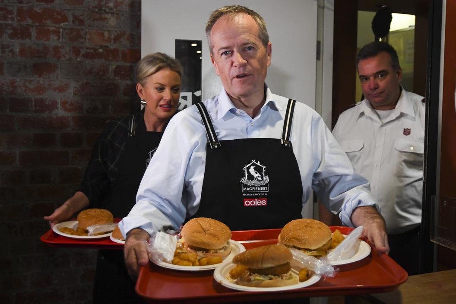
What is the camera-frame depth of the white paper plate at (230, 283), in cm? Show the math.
Edges: (215, 268), (315, 283)
Real span across the view ≈ 26.7 cm
Span in the image = √((315 - 215)² + (283 - 268)²) = 101 px
Focal length ≈ 460 px
Distance = focal length × real span / span in the image = 460 × 26.7 / 101 = 121.6 cm
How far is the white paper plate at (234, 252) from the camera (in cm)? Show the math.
Edges: (157, 265), (242, 244)
Real span across the view ≈ 25.4 cm
Span in the image = √((242 - 157)² + (265 - 244)²) = 88 px
Distance = focal length × real span / span in the image = 460 × 25.4 / 88 = 132.8 cm
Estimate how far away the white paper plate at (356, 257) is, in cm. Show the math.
Edges: (333, 265), (366, 242)
Real span across the view ≈ 12.9 cm
Span in the image = √((366 - 333)² + (265 - 242)²) = 40 px
Distance = focal length × real span / span in the image = 460 × 12.9 / 40 = 148.3 cm
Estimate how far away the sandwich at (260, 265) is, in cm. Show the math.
Edges: (229, 273), (290, 264)
Real span across the view ≈ 17.4 cm
Span in the image = √((290 - 229)² + (273 - 264)²) = 62 px
Distance = focal length × real span / span in the image = 460 × 17.4 / 62 = 129.1 cm
